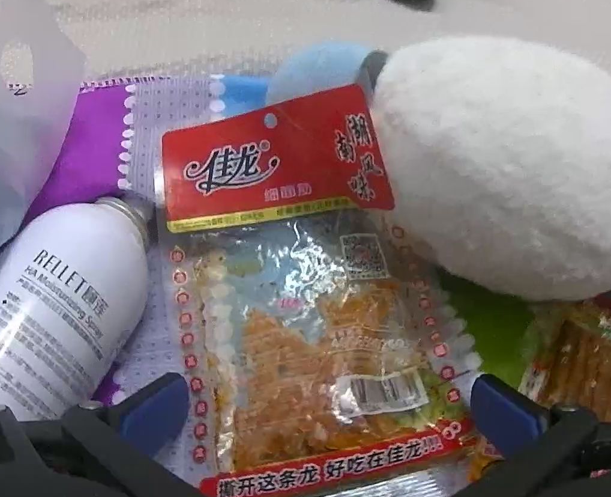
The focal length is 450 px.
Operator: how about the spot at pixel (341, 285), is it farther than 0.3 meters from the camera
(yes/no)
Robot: no
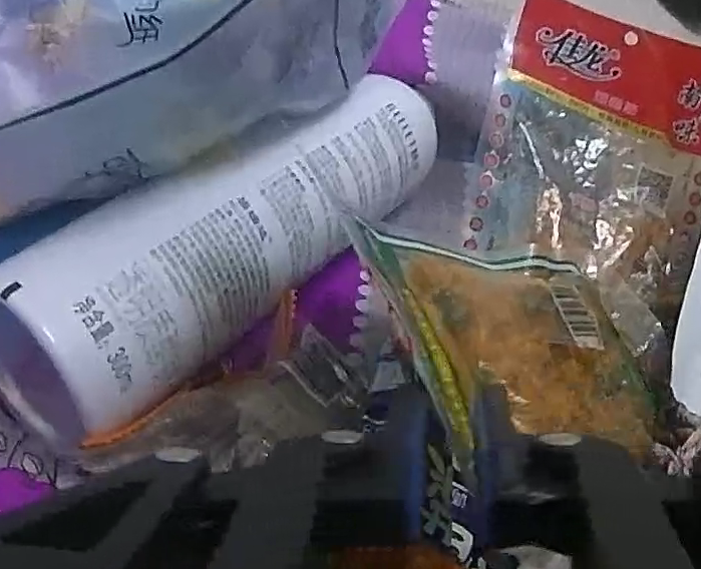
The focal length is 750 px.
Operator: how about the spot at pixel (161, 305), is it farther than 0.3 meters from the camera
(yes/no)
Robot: no
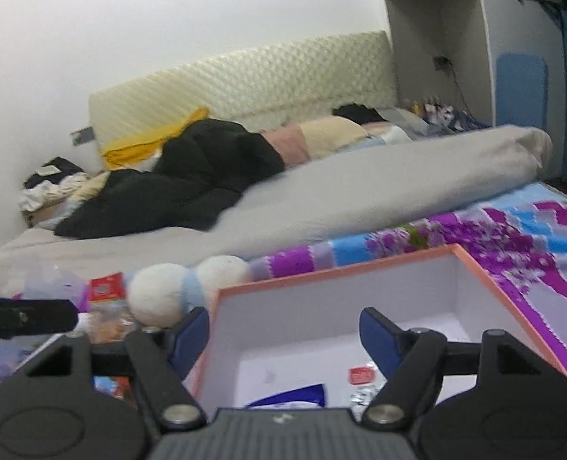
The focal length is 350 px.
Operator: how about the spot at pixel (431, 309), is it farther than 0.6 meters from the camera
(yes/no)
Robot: no
